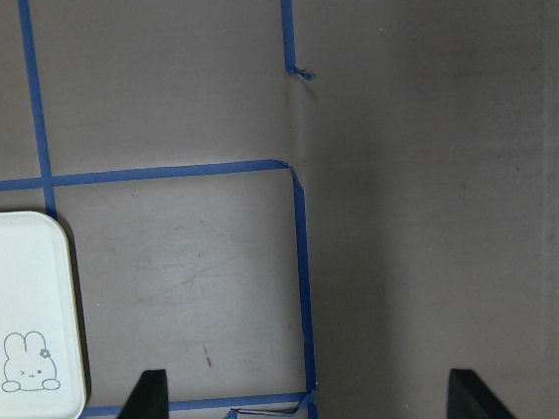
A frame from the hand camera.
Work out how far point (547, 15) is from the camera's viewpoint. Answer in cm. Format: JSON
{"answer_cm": 42.7}
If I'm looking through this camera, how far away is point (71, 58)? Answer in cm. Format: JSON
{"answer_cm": 42.5}
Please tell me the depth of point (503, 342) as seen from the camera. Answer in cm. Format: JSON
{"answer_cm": 46.7}
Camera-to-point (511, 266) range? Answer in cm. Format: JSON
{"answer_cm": 45.6}
